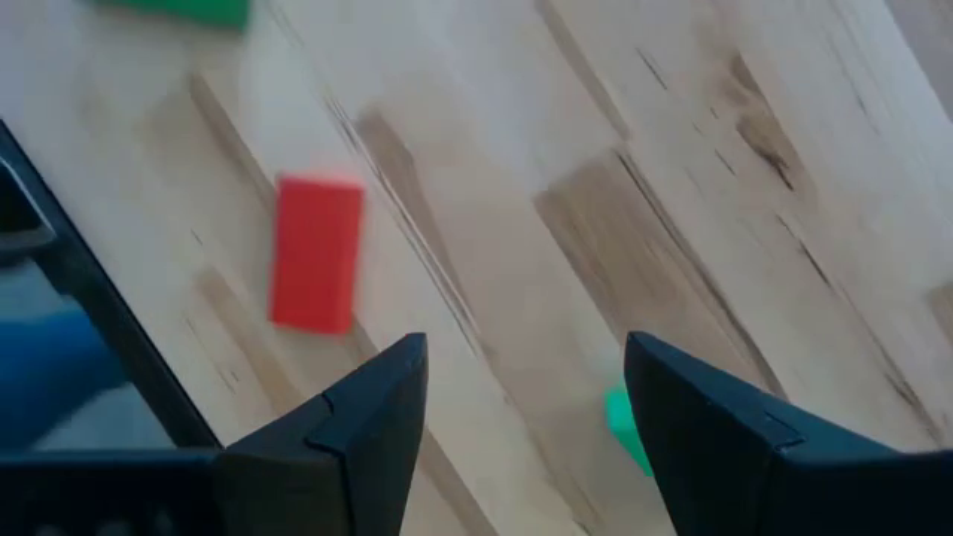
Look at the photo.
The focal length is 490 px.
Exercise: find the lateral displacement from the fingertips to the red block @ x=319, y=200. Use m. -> Best guess: 0.07 m to the left.
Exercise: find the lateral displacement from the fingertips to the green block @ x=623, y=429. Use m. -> Best guess: 0.04 m to the right.
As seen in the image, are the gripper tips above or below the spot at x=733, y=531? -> The gripper tips appear above the spot at x=733, y=531 in the image.
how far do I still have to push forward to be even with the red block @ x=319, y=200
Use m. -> It's 0.08 m.
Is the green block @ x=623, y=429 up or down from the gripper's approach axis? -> You'd move down.
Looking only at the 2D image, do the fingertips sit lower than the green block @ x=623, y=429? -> No.
